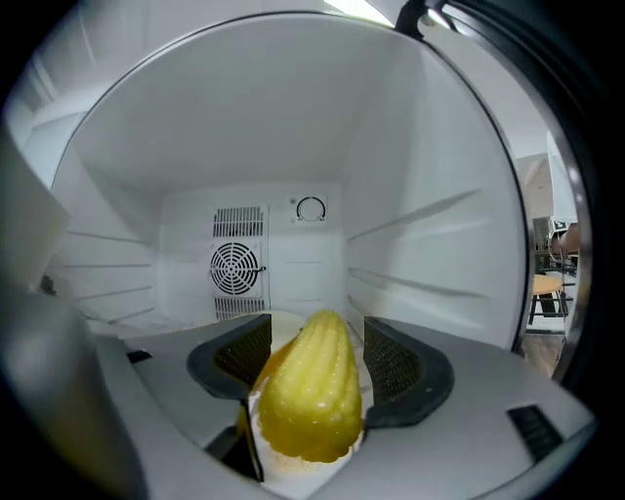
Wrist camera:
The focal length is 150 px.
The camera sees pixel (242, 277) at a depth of 20.9 cm.
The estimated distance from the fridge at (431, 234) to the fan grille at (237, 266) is 23.0 cm.
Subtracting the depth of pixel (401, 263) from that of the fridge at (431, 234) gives -2.5 cm.
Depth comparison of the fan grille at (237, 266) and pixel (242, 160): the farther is the fan grille at (237, 266).
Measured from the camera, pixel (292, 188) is 22.5 cm away.
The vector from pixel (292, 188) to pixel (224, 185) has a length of 11.2 cm.
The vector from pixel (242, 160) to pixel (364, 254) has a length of 18.3 cm.
